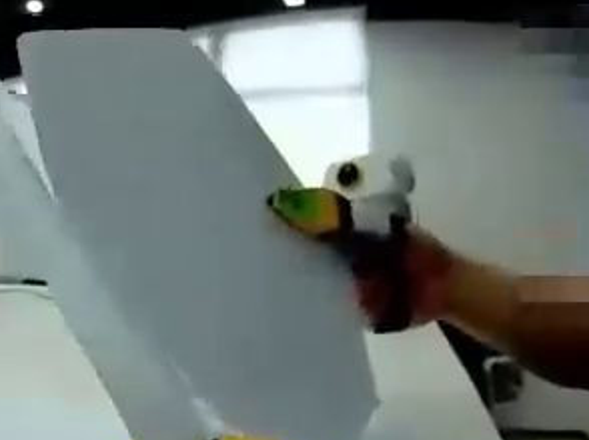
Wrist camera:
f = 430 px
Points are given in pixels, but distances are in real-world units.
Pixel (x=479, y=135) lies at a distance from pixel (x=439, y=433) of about 241.6 cm.
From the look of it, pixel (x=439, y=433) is 33.2 cm from the camera.
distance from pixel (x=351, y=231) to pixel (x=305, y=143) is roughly 246.8 cm
